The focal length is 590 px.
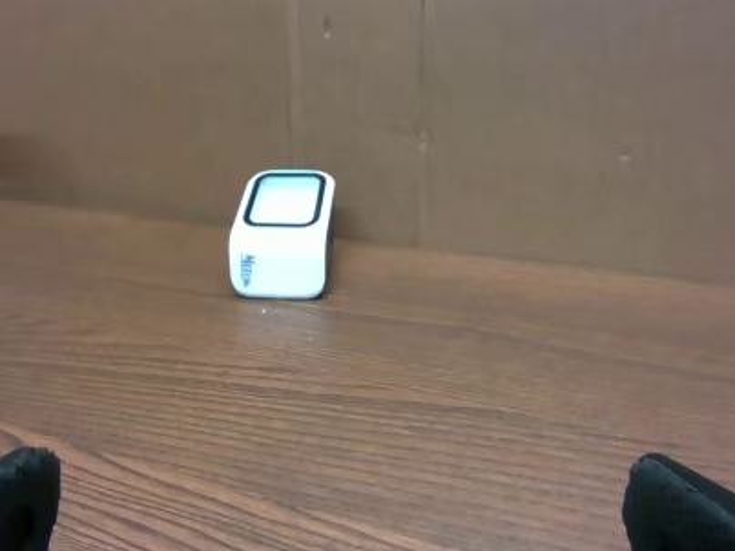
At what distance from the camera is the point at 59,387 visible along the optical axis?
0.427m

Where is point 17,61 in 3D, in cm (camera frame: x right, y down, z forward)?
(-45.9, -28.1, 74.8)

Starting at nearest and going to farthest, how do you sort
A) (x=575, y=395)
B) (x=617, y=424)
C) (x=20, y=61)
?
(x=617, y=424) → (x=575, y=395) → (x=20, y=61)

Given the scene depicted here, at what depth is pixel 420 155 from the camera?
2.028 feet

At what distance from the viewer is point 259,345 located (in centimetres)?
47.9

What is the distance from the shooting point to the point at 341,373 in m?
0.444

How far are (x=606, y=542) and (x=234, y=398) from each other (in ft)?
0.810

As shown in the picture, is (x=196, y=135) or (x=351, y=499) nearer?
(x=351, y=499)

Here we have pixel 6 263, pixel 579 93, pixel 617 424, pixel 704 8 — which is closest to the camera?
pixel 617 424

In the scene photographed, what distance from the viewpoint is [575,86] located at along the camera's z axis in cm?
54.1

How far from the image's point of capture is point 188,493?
338 millimetres

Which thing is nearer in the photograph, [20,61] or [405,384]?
[405,384]

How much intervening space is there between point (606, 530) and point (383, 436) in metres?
0.136

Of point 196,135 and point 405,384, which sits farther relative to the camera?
point 196,135

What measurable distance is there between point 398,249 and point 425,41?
21.6cm

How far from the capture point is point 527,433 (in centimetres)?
38.3

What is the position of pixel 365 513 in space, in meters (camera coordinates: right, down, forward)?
(-0.001, 0.130, 0.325)

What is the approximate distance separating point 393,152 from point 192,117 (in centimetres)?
25.1

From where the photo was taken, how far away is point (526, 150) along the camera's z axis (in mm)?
580

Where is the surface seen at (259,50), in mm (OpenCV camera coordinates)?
(-116, -243, 627)

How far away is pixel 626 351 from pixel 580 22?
28.4 cm

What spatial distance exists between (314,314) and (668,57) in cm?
37.5

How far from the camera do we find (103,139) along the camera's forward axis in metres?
0.755
